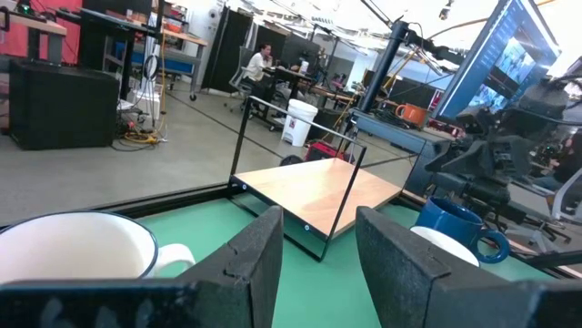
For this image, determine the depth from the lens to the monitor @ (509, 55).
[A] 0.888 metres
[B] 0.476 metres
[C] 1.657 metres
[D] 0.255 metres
A
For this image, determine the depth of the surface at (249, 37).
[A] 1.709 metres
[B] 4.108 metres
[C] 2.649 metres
B
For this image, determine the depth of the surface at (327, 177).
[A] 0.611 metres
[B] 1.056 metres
A
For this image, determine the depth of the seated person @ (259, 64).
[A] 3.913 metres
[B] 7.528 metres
A
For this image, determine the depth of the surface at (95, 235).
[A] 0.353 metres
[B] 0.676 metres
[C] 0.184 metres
C
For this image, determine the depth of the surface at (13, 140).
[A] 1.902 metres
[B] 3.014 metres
A
